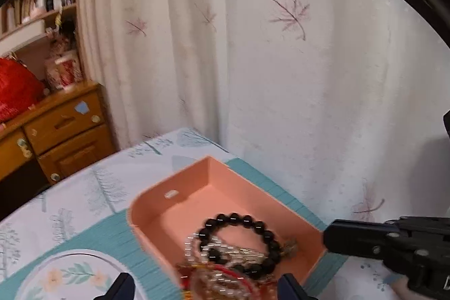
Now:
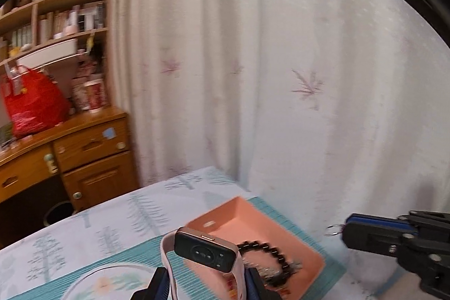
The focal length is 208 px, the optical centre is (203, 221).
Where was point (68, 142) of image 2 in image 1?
[40, 123]
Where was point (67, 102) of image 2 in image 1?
[39, 83]
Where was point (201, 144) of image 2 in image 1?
[175, 105]
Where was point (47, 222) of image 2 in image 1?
hidden
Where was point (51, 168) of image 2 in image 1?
[25, 153]
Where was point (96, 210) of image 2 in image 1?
[54, 191]
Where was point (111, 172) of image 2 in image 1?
[88, 148]
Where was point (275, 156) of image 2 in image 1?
[255, 104]
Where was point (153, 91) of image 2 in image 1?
[118, 55]
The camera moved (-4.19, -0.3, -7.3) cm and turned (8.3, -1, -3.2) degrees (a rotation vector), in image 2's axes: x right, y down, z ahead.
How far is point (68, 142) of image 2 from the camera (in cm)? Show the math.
Same point in image 1: (40, 123)
Lens distortion: too large to triangulate
Depth: about 67.3 cm
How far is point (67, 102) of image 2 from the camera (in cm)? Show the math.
Same point in image 1: (39, 83)
Lens distortion: too large to triangulate
Depth: about 75.6 cm
